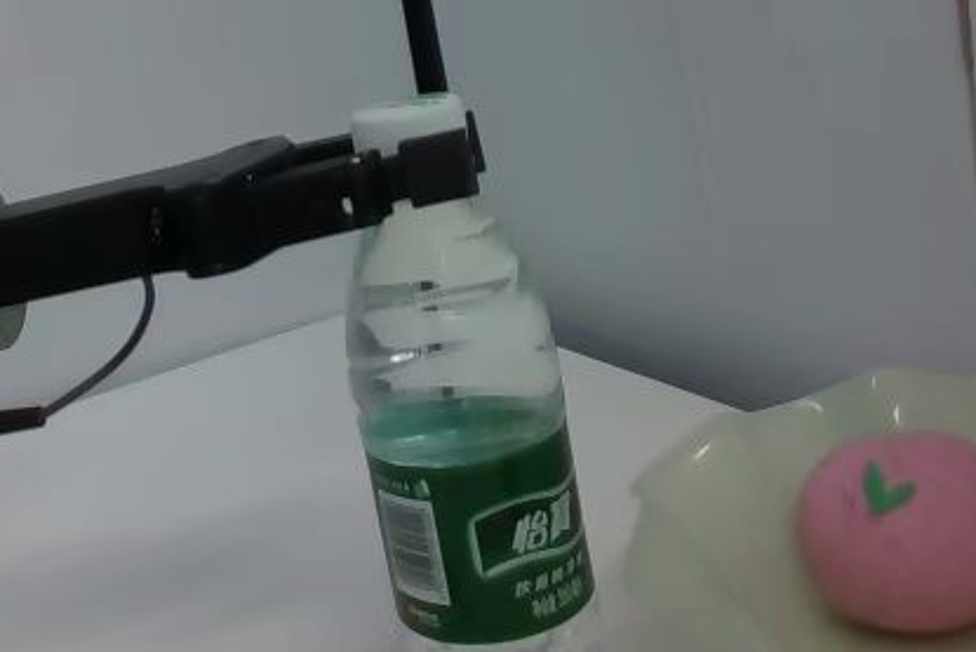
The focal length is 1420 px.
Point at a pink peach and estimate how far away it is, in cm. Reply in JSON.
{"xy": [908, 530], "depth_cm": 43.6}
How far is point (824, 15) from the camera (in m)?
0.576
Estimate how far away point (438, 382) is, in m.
0.395
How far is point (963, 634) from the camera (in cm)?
44.7
